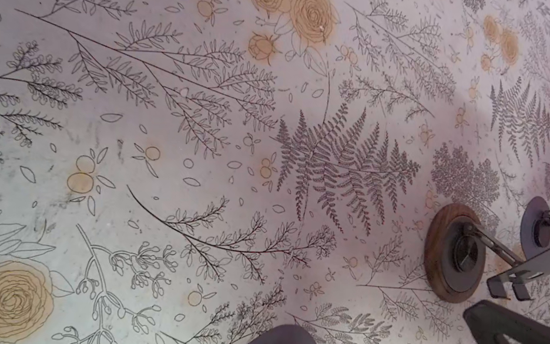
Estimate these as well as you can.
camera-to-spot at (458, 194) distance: 39.8 cm.
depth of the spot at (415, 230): 36.3 cm.
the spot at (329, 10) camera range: 32.6 cm.
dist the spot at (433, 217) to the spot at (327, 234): 13.1 cm.
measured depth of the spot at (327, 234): 31.2 cm.
